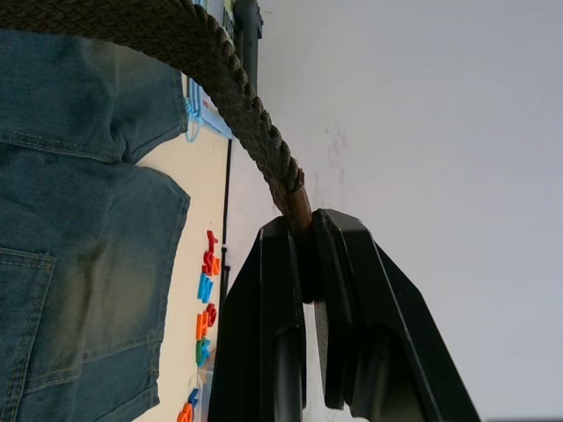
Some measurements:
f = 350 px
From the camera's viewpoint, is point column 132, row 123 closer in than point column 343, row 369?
No
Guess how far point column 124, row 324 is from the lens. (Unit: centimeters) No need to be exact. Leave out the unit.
38
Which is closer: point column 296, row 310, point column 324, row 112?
point column 296, row 310
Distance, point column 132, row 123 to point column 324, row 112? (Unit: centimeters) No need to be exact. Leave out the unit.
41
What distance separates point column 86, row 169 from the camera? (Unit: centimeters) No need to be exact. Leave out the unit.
30
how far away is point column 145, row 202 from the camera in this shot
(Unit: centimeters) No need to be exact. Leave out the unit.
40
